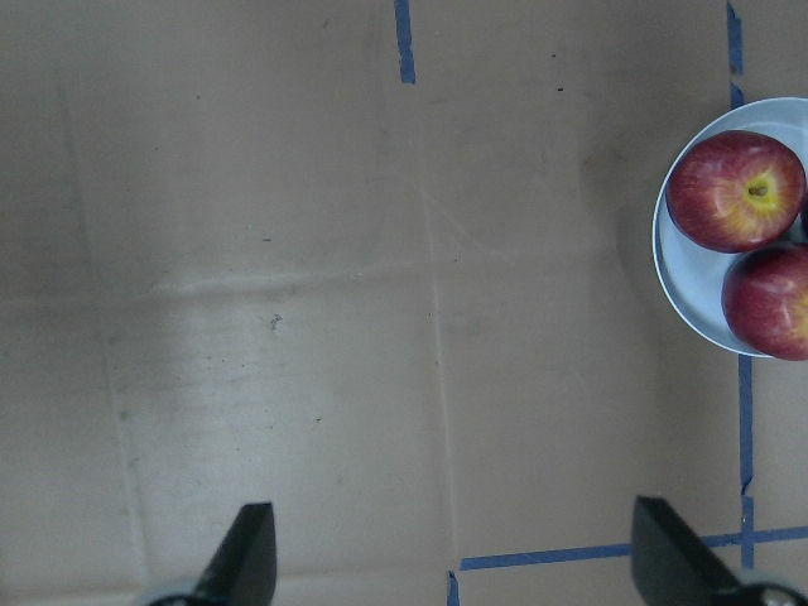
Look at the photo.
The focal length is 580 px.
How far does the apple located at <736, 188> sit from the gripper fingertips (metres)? About 0.30 metres.
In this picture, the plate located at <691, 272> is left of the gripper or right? Right.
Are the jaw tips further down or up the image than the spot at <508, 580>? Up.
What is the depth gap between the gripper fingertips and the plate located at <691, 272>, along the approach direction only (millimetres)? About 270 millimetres.
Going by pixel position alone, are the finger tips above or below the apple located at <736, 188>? Below.
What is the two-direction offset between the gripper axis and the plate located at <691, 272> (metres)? 0.19 metres right, 0.06 metres up.
